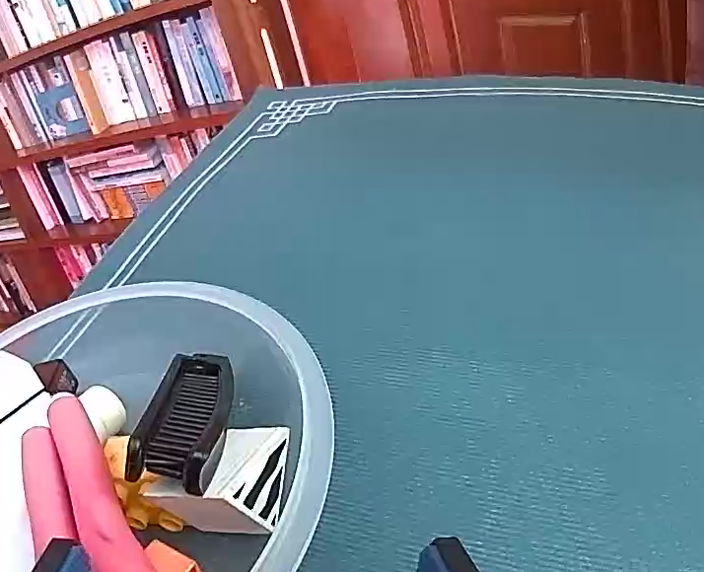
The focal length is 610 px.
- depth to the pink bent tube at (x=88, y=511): 160 mm
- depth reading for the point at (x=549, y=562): 171 mm
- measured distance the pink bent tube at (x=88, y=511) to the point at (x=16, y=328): 156 mm
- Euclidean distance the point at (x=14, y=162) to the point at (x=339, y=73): 876 mm
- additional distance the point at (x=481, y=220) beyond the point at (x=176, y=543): 138 mm
